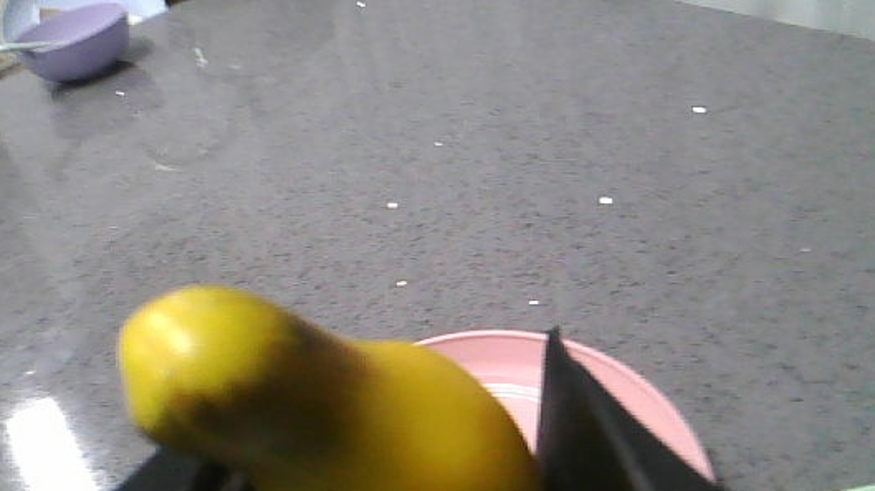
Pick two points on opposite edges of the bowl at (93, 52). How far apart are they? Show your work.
Real span: about 11.5 cm
Edge pixels: (20, 58), (127, 31)
Apparent span = sqrt((127 - 20)^2 + (58 - 31)^2) = 110 px
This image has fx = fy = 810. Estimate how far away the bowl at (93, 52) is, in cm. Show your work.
Distance from the camera = focal length * real span / apparent span = 810 * 11.5 / 110 = 84.7 cm
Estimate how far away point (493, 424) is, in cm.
9.4
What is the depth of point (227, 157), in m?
0.674
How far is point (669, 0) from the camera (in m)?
0.721
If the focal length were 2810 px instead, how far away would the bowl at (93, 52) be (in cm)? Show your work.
Distance from the camera = focal length * real span / apparent span = 2810 * 11.5 / 110 = 293.8 cm
